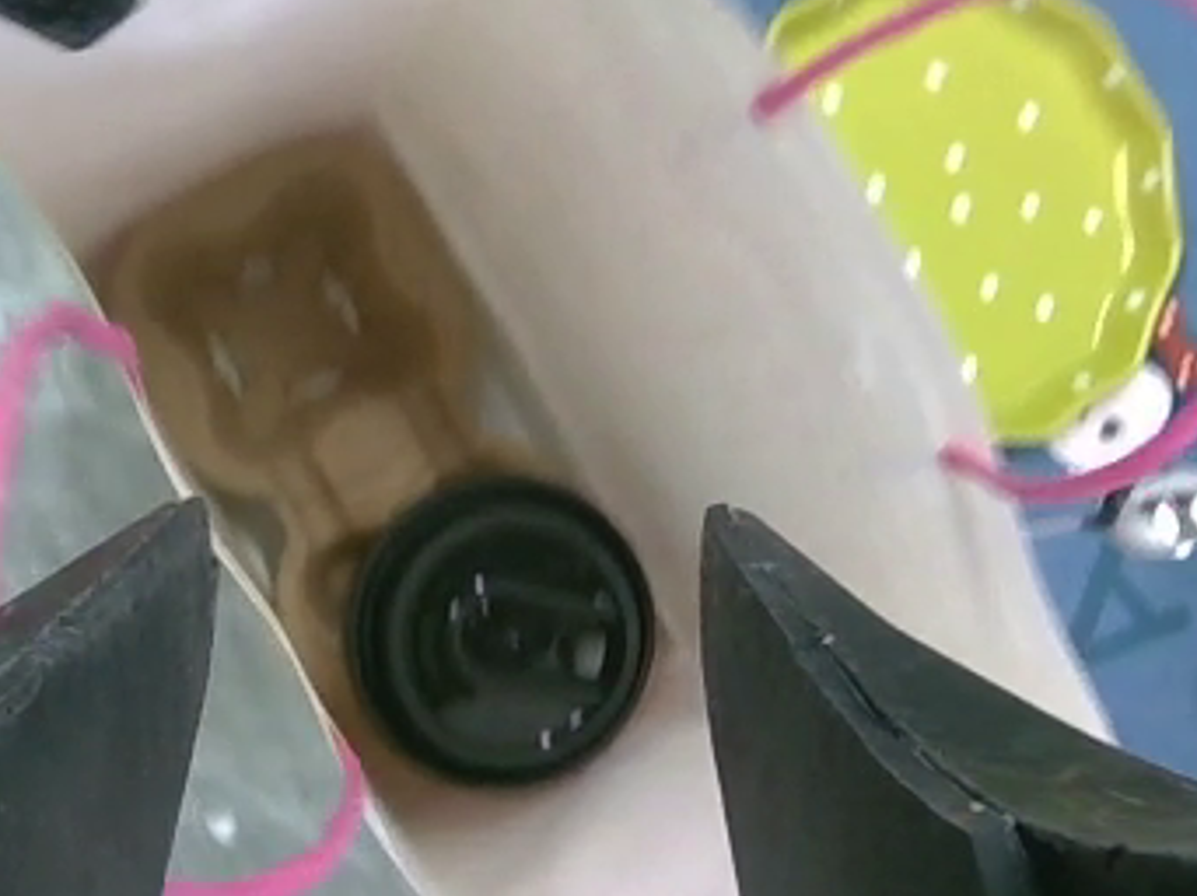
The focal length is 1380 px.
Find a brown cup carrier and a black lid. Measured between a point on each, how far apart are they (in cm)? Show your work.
Brown cup carrier: pixel (299, 306), depth ≈ 47.4 cm
Black lid: pixel (498, 607), depth ≈ 37.7 cm
Gap in the image plane ≈ 11.1 cm
Depth gap = 47.4 − 37.7 = 9.7 cm
Straight-line distance = √(gap in the image plane² + depth gap²) = √(11.1² + 9.7²) = 14.7 cm
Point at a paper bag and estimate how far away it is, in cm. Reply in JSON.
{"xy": [719, 334], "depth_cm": 31.8}
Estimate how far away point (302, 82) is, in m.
0.355
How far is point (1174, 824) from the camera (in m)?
0.066
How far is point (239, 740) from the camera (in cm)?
47.7
